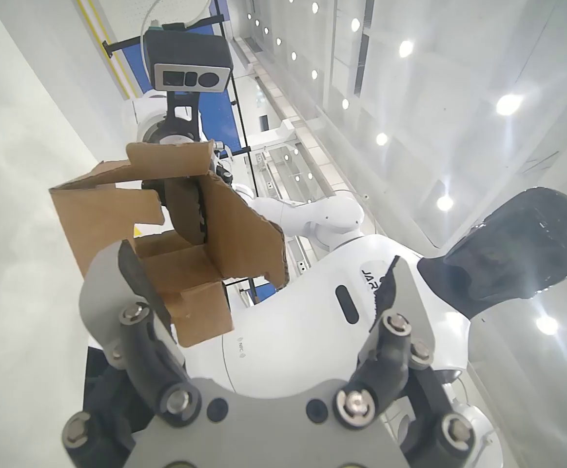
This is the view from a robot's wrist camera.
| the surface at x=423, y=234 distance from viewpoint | 4.482 m |
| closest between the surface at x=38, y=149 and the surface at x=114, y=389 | The surface at x=114, y=389 |
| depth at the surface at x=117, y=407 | 0.061 m |
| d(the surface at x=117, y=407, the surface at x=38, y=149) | 0.523 m |
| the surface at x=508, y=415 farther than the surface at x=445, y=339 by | 3.099 m |
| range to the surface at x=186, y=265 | 0.170 m |
